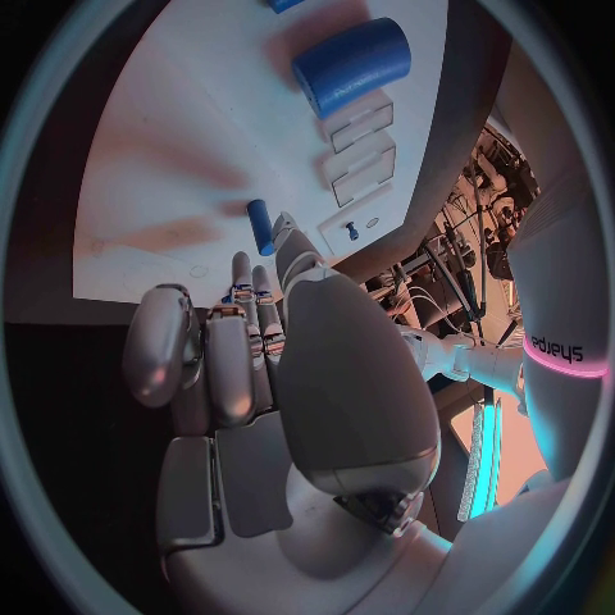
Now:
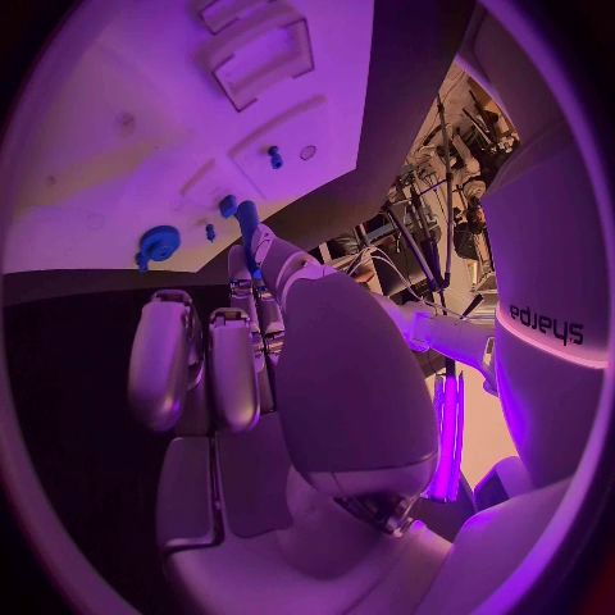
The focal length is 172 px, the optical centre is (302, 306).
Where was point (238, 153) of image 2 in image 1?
[326, 228]
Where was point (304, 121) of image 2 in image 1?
[375, 203]
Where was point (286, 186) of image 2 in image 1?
[351, 246]
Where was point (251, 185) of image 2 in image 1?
[328, 248]
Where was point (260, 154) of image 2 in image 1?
[341, 228]
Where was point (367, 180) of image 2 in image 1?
[410, 229]
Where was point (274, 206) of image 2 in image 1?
[338, 260]
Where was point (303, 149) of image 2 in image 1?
[369, 221]
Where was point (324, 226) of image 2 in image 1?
[368, 266]
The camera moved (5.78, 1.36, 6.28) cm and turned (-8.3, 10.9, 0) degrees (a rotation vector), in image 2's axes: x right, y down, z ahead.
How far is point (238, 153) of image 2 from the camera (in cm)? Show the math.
In image 1: (326, 228)
Lens distortion: too large to triangulate
Depth by eye ≈ 14.8 cm
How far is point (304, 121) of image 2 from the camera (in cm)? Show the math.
In image 1: (375, 203)
Lens distortion: too large to triangulate
Depth by eye ≈ 14.2 cm
